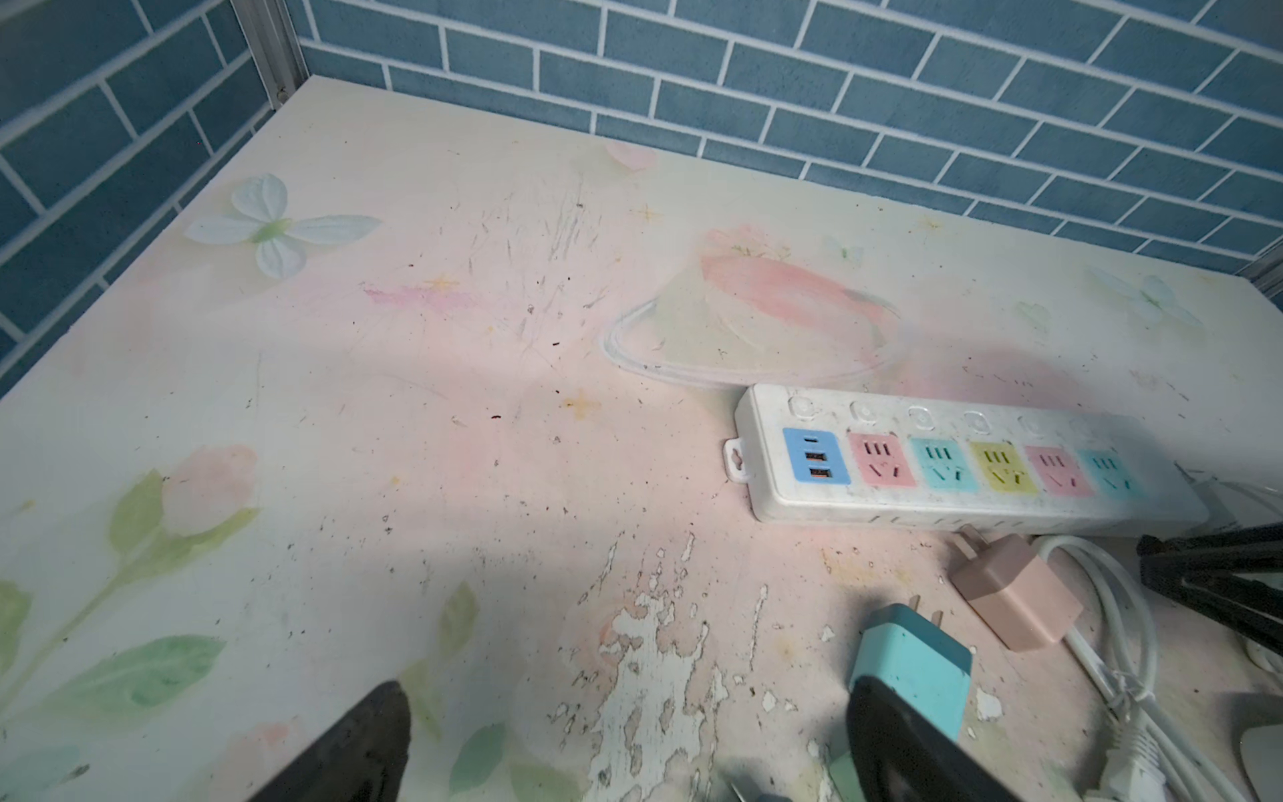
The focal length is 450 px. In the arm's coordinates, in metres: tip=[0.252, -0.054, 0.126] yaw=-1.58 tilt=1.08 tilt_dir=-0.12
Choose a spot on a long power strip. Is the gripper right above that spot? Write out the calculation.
Long power strip: at (857, 458)
Spot straight below the gripper: (571, 723)
Gap right in the picture ≈ 0.158 m
Gap up in the picture ≈ 0.124 m
Picture right, in the arm's axes = (cos(yaw), sin(yaw)) = (cos(-1.58), sin(-1.58)) = (-0.009, -1.000)
Picture up, in the arm's axes = (-sin(yaw), cos(yaw)) = (1.000, -0.009)
Move = gap right × picture right + gap up × picture up = 0.158 × (-0.009, -1.000) + 0.124 × (1.000, -0.009) = (0.123, -0.159) m
Goal = tip + move = (0.252, -0.054) + (0.123, -0.159) = (0.375, -0.213) m
Length of the move = √(0.123² + (-0.159)²) = 0.201 m
Lined up (within 0.02 m)? 0.201 ≥ 0.02, so no
